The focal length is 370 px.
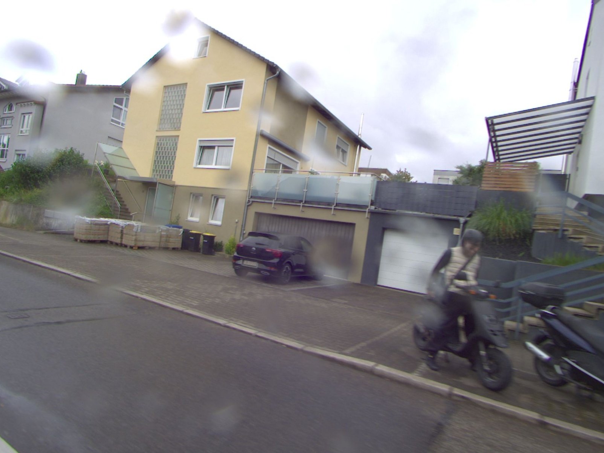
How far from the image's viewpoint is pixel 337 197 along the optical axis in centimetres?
1493

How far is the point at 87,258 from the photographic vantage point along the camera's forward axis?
36.8ft

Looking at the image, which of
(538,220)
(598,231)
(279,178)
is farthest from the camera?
(279,178)

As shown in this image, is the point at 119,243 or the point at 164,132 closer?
the point at 119,243

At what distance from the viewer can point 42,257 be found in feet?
33.5

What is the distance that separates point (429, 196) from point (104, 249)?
1223 centimetres

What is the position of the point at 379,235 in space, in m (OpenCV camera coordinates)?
(2.89, 0.34, 13.88)

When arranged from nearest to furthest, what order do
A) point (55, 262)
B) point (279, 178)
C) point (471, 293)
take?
point (471, 293) → point (55, 262) → point (279, 178)

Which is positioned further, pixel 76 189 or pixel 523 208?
pixel 76 189

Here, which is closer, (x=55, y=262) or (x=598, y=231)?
(x=598, y=231)

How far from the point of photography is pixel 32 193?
1806cm

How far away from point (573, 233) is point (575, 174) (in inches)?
290

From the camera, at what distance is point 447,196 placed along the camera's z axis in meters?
12.9

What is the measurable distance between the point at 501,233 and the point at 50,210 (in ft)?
62.8

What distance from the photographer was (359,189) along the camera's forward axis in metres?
14.5

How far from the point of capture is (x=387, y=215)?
13777 mm

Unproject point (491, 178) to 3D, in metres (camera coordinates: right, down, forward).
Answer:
(6.30, -1.52, 12.52)

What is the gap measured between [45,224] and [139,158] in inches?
238

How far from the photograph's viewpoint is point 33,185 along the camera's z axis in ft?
64.5

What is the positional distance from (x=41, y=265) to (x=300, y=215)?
30.5 feet

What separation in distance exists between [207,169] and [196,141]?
1827 millimetres

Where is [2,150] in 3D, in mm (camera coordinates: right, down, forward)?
(-25381, -6195, 31413)

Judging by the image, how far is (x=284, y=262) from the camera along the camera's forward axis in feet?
34.8
